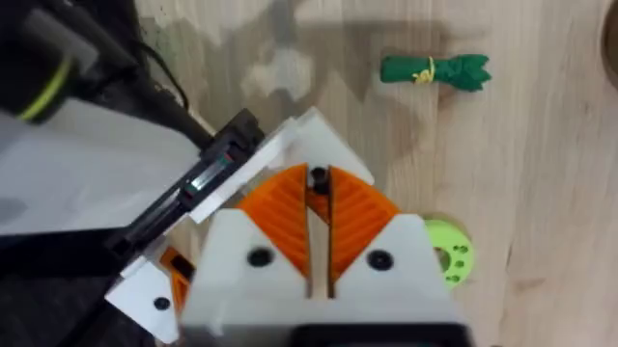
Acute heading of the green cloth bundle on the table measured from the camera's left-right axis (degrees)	0 deg
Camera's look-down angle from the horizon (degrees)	70 deg
